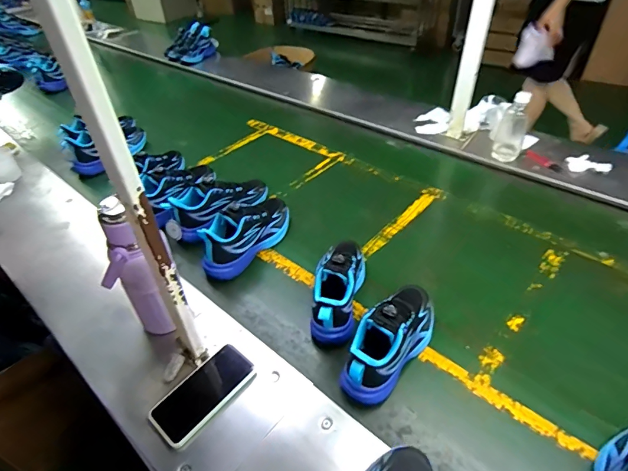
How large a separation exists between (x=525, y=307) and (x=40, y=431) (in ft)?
3.917

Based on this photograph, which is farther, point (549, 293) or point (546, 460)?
point (549, 293)

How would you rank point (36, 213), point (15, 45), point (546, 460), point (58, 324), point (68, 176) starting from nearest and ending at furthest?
point (546, 460) < point (58, 324) < point (36, 213) < point (68, 176) < point (15, 45)

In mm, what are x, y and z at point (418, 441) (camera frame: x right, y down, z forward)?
(146, 289, 563)

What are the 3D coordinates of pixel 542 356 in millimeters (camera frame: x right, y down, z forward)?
(371, 197, 665)

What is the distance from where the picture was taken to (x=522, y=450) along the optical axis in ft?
1.842

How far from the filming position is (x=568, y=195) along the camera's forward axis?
0.996m

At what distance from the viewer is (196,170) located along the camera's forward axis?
102.3cm

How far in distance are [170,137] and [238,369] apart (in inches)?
38.71

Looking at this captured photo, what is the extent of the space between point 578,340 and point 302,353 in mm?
461

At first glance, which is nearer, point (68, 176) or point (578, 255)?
point (578, 255)

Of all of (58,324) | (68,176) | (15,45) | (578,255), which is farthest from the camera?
(15,45)

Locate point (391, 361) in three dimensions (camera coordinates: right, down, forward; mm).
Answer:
(110, 182, 577)

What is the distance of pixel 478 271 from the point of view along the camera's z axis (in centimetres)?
80.8

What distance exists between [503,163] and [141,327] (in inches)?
37.81

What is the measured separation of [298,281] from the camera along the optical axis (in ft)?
2.647

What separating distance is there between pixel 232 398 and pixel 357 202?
1.827 feet

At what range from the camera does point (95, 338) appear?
0.706 meters

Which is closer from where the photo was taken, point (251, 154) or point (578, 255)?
point (578, 255)

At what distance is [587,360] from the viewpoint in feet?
2.155

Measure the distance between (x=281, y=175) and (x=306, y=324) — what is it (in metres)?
0.485

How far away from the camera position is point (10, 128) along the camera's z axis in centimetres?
132.7

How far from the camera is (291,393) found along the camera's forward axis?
1.971 feet
